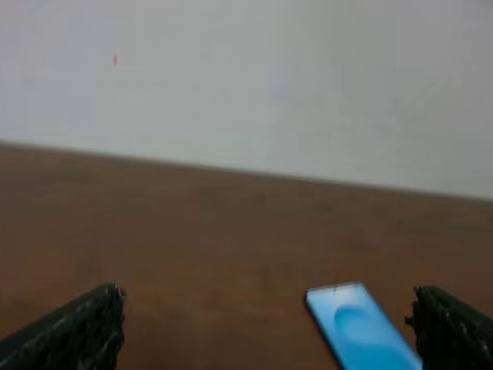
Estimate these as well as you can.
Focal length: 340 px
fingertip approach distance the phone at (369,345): 13.9cm
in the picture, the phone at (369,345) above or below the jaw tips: Below
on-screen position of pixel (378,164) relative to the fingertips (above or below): Above
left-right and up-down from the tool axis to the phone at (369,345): Right: 9.4cm / down: 19.5cm
